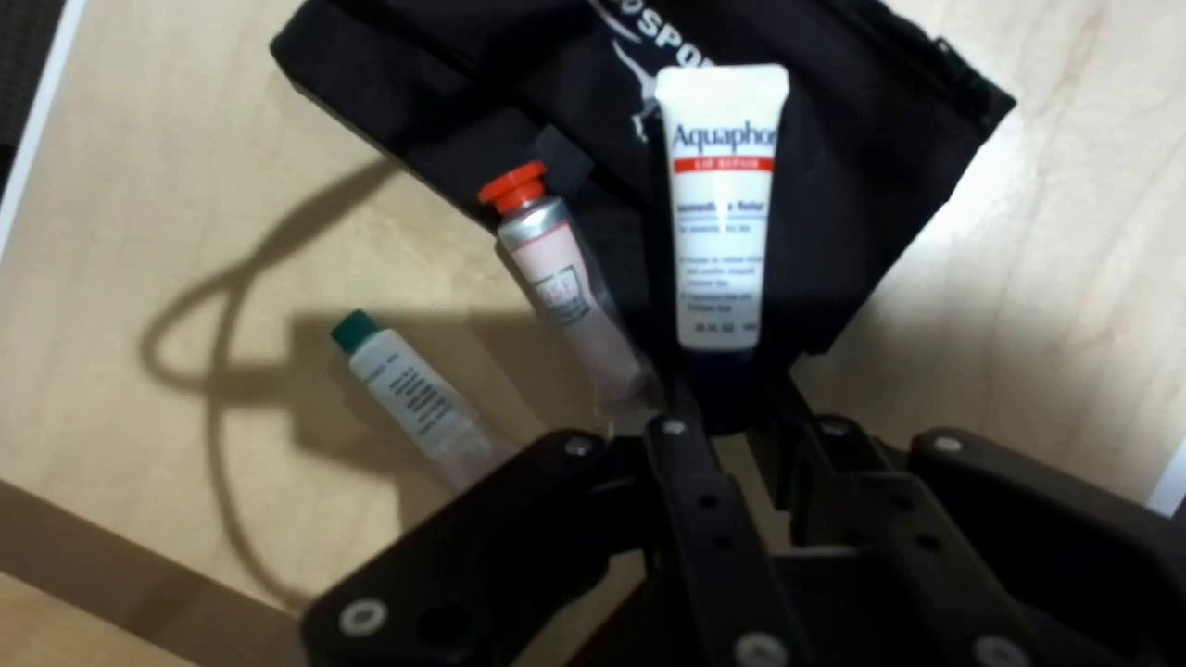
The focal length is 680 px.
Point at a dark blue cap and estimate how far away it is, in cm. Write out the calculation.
Location: (721, 385)
Edges: (720, 352), (721, 435)
Size in pixels = √((721 − 720)² + (435 − 352)²) = 83 px
Real size ≈ 2.1 cm
Distance = focal length × real size ÷ size in pixels = 680 × 2.1 ÷ 83 = 17.2 cm
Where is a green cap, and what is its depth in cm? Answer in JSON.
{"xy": [354, 330], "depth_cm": 19.4}
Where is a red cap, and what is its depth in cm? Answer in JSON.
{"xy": [514, 187], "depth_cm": 16.7}
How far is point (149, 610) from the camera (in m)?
0.205
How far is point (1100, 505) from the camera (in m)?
0.105
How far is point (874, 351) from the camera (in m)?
0.188
